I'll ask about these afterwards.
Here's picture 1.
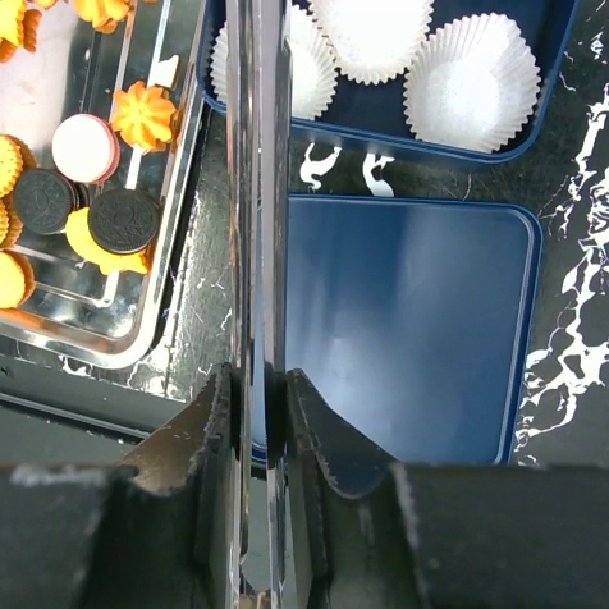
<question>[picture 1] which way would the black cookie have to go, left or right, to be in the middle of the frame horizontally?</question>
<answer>right</answer>
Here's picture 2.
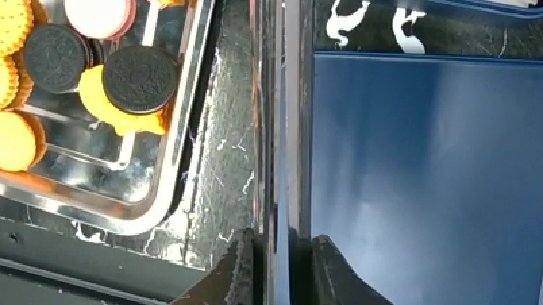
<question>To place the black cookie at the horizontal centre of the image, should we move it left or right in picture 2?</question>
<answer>right</answer>
